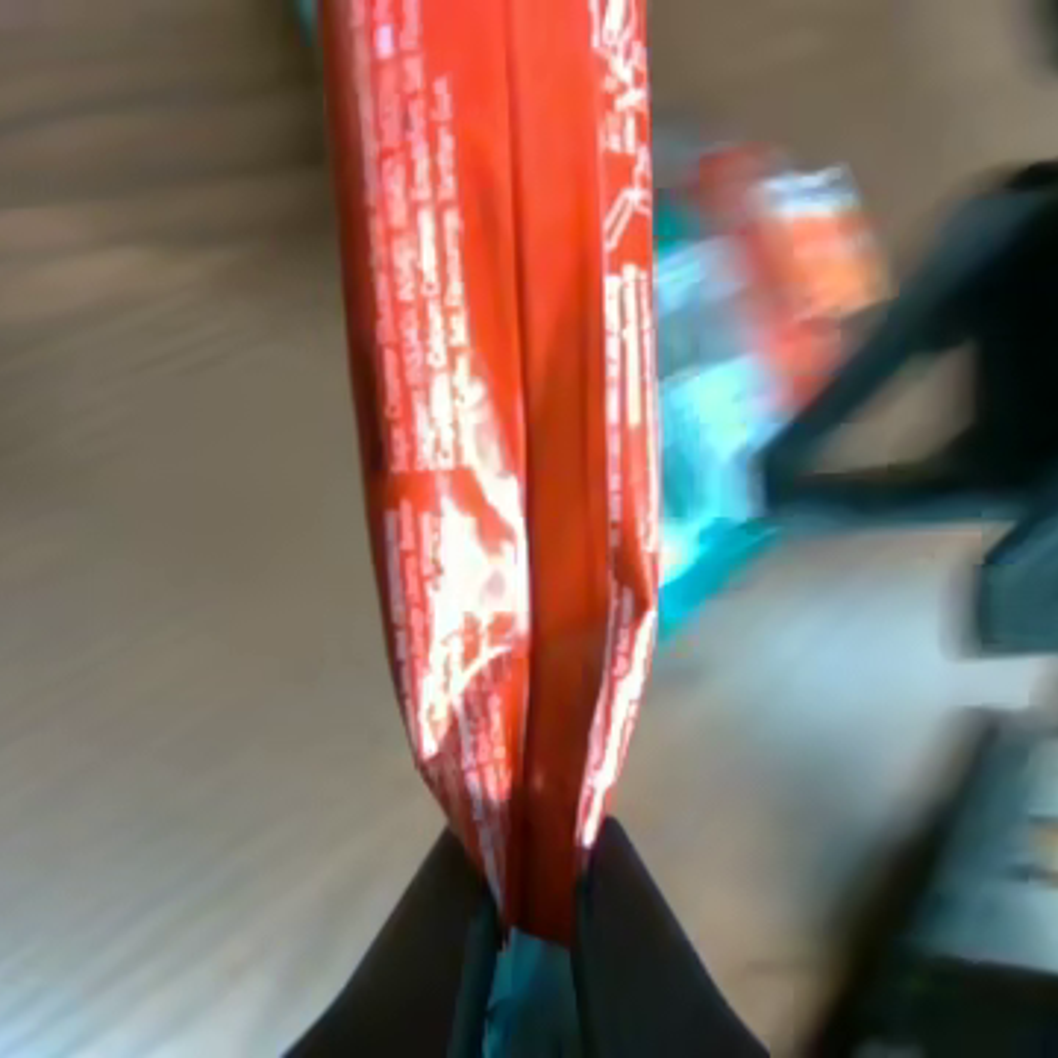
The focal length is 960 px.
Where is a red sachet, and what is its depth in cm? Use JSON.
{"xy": [489, 89], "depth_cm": 7.3}
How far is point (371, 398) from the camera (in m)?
0.08
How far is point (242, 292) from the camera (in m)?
0.30
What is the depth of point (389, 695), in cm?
31.1
